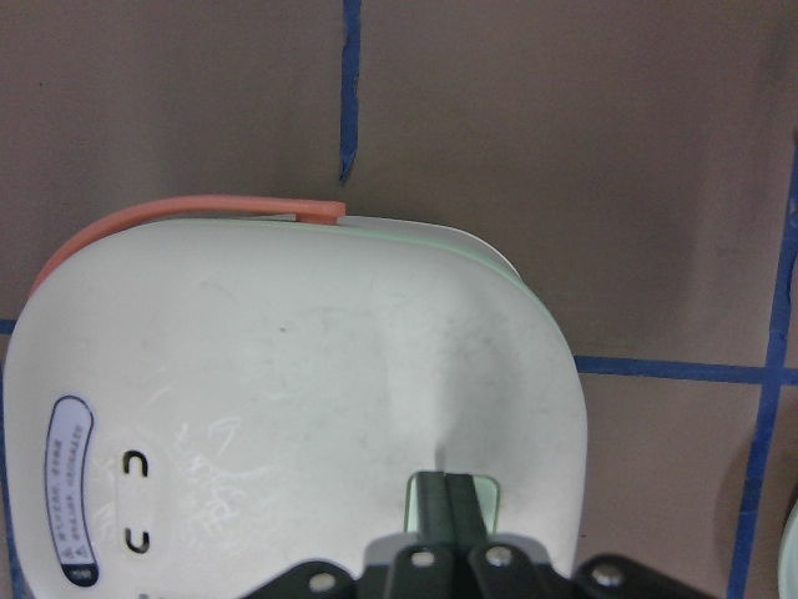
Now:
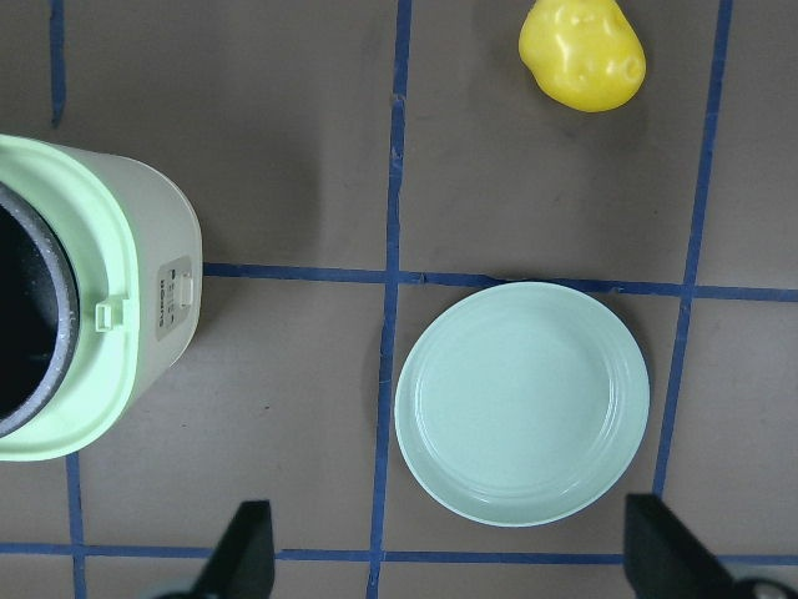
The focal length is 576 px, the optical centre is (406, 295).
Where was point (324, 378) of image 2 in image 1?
[664, 504]
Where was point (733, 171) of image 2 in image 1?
out of view
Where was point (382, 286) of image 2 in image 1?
[757, 387]
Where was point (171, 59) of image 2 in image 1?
[493, 92]
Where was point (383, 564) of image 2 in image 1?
out of view
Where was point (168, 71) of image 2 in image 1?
[489, 109]
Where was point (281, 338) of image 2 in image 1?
[609, 451]
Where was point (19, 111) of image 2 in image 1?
[301, 166]
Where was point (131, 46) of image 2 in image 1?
[443, 79]
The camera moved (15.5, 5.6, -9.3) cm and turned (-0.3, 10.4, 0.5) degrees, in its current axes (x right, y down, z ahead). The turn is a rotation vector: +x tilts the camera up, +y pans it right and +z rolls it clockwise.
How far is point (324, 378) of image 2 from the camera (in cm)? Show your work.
Match in image 1: (664, 504)
Lens distortion: small
Without the rotation = (664, 504) rotated by (0.3, -10.4, -0.5) degrees = (548, 486)
Parallax in x = 548 - 324 = 224 px
Pixels from centre = 548 - 406 = 142 px
Depth = (focal length * move right - pixels from centre * move ahead) / parallax = (576 * 15.5 - 142 * (-9.3)) / 224 = (8928 - (-1320.6)) / 224 = 10248.6 / 224 = 45.8 cm
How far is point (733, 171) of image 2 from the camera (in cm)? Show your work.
Match in image 1: out of view, so can't triangulate
Depth ~ 44.6 cm
